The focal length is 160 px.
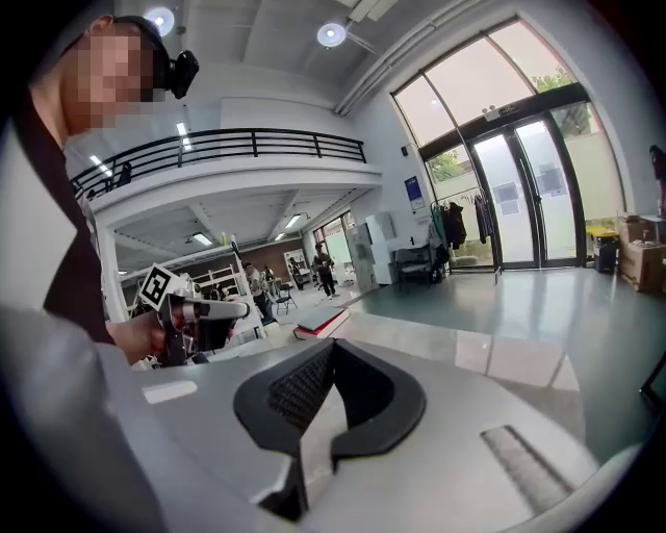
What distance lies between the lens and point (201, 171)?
1569 mm

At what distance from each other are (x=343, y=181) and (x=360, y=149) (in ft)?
4.840

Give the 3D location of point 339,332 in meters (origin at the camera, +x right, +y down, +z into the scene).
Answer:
(0.016, 0.331, 0.693)

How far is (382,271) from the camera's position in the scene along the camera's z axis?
3518 millimetres

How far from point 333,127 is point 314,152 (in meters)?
1.179

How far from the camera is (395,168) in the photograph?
2994 mm

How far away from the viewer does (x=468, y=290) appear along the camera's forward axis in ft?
6.397

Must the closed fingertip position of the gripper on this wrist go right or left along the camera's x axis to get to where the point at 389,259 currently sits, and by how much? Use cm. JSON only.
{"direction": "right", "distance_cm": 116.8}

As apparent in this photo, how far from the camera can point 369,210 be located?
13.048ft

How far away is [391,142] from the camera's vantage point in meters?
2.837

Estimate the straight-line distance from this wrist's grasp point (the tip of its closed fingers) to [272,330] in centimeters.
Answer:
285.3

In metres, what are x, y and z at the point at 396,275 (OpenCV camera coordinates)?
(1.370, 0.309, 3.398)

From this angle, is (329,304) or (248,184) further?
(329,304)

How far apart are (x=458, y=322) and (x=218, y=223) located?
5.012 meters

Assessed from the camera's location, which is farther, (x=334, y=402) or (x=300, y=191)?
(x=300, y=191)

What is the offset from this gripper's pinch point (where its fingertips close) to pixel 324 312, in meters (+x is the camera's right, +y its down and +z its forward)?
(-0.059, 0.226, 0.722)

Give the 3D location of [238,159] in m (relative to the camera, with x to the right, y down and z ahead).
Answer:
(-1.439, -1.506, 1.858)

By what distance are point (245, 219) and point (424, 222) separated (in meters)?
4.317

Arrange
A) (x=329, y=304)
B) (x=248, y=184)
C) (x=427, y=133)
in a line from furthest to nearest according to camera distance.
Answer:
(x=329, y=304) → (x=427, y=133) → (x=248, y=184)

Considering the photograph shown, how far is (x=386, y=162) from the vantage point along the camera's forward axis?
3131 millimetres

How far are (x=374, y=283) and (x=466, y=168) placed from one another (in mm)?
3222

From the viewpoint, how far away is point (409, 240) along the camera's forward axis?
3262 mm

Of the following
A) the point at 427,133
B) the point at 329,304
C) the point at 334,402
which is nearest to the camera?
the point at 334,402

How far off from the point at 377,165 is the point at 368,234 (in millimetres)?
1715

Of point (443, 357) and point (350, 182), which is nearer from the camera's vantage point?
point (443, 357)

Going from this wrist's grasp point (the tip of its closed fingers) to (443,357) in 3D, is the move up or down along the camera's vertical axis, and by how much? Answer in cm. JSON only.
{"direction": "down", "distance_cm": 22.9}

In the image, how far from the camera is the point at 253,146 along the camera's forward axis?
2.177 m
